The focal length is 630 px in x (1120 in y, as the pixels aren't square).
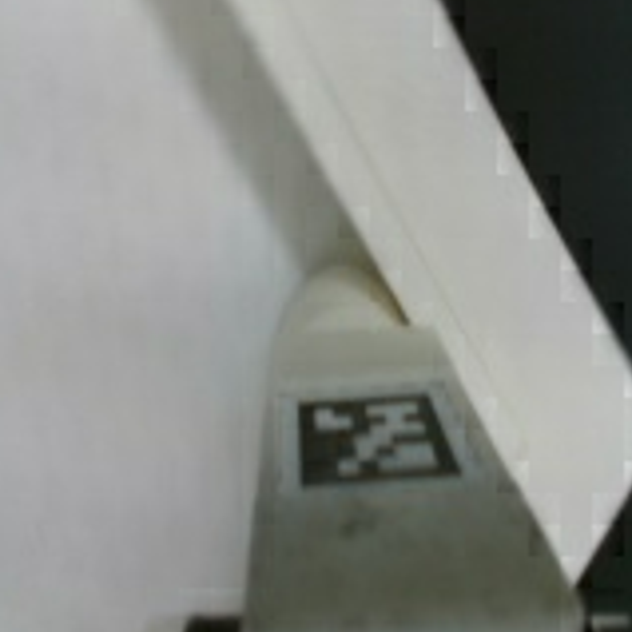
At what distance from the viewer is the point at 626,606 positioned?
0.158m

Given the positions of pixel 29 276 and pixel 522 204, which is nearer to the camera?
pixel 522 204

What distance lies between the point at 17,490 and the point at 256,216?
0.067 meters

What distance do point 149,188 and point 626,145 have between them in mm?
110

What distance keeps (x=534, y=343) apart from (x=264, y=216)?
6.1 cm

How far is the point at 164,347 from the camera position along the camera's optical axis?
14.7 centimetres

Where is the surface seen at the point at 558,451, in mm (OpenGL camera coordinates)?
(48, -15, -123)

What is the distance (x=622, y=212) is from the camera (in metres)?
0.146

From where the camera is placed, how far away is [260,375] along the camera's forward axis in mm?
148

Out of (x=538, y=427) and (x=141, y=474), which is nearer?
(x=538, y=427)

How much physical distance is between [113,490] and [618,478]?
0.369 ft

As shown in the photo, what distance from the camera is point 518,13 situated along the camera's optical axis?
0.462 ft

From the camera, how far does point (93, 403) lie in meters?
0.149

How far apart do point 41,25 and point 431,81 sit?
84 millimetres

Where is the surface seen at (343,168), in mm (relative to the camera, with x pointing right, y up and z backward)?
(5, 15, -117)

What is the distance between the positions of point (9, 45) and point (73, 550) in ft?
0.218

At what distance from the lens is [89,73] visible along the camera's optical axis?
0.140m

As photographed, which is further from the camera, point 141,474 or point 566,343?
point 141,474

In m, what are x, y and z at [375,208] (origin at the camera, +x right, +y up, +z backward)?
(0.011, 0.011, -0.117)

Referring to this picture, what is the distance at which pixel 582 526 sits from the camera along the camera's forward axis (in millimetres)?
125

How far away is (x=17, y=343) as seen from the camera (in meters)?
0.147
